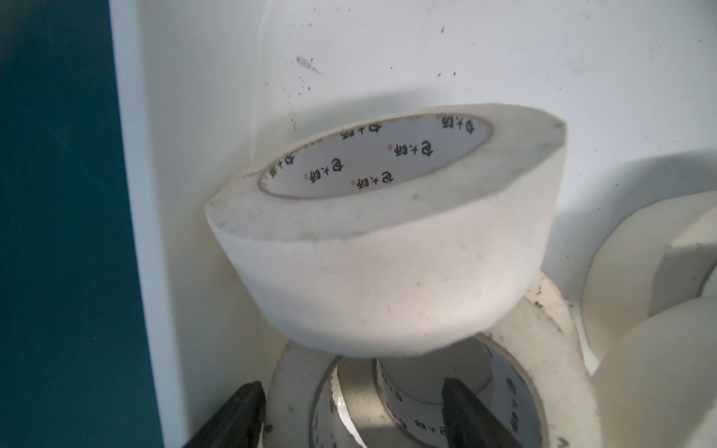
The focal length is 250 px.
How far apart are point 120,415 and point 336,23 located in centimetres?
27.9

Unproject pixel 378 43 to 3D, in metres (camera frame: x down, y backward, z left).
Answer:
(-0.107, -0.150, -0.014)

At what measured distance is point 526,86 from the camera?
14.5 cm

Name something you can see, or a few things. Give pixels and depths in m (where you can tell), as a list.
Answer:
- tilted roll [387,239]: 0.051 m
- wall [174,195]
- flat roll [544,350]

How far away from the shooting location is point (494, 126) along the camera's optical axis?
76 mm

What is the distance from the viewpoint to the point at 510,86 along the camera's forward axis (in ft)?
0.477

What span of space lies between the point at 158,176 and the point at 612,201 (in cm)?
21.8

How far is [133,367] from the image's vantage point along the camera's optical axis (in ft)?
0.555

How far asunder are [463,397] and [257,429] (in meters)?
0.069

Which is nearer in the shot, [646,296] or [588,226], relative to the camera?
[646,296]

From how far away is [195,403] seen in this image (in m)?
0.079

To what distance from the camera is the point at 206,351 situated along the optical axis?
85 millimetres

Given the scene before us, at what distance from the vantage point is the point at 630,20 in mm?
139

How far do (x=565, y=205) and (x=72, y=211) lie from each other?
31.6 centimetres

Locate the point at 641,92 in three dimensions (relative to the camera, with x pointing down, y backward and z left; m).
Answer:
(-0.075, -0.140, -0.160)

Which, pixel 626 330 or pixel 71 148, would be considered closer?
pixel 626 330

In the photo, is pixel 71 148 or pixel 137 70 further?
pixel 71 148

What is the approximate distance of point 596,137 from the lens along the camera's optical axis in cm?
14.3
